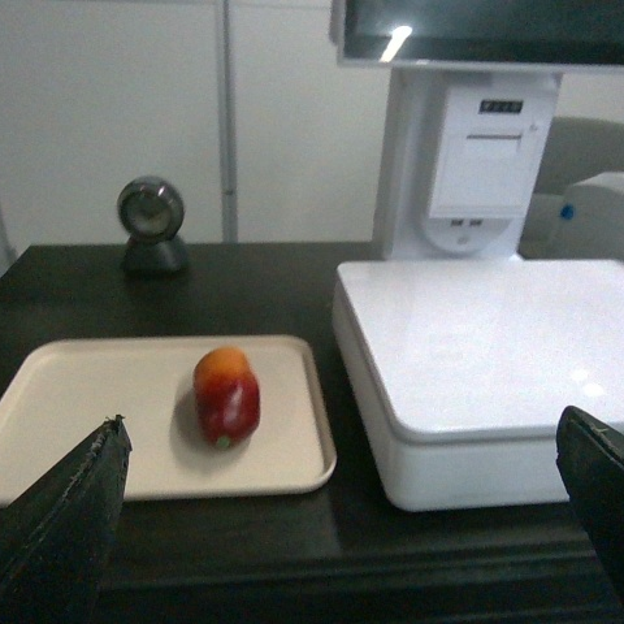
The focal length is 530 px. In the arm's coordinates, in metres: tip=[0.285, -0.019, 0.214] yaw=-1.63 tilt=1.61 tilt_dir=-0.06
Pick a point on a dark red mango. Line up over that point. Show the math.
Dark red mango: pixel (228, 394)
Going straight down, the gripper lands: below the picture
Offset right in the picture ≈ -0.053 m
Offset up in the picture ≈ 0.281 m
Picture right, in the arm's axes = (cos(yaw), sin(yaw)) = (cos(-1.63), sin(-1.63)) = (-0.059, -0.998)
Picture up, in the arm's axes = (-sin(yaw), cos(yaw)) = (0.998, -0.059)
Move = offset right × picture right + offset up × picture up = -0.053 × (-0.059, -0.998) + 0.281 × (0.998, -0.059) = (0.284, 0.036) m
New position = tip + move = (0.285, -0.019) + (0.284, 0.036) = (0.569, 0.017) m
Length of the move = √(0.284² + 0.036²) = 0.286 m
Lined up before moving (within 0.02 m)? 0.286 ≥ 0.02, so no
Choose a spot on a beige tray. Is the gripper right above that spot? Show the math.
Beige tray: pixel (86, 416)
Going straight down, the gripper lands: below the picture
Offset right in the picture ≈ -0.191 m
Offset up in the picture ≈ 0.313 m
Picture right, in the arm's axes = (cos(yaw), sin(yaw)) = (cos(-1.63), sin(-1.63)) = (-0.059, -0.998)
Picture up, in the arm's axes = (-sin(yaw), cos(yaw)) = (0.998, -0.059)
Move = offset right × picture right + offset up × picture up = -0.191 × (-0.059, -0.998) + 0.313 × (0.998, -0.059) = (0.324, 0.172) m
New position = tip + move = (0.285, -0.019) + (0.324, 0.172) = (0.609, 0.153) m
Length of the move = √(0.324² + 0.172²) = 0.367 m
Lined up (within 0.02 m)? 0.367 ≥ 0.02, so no
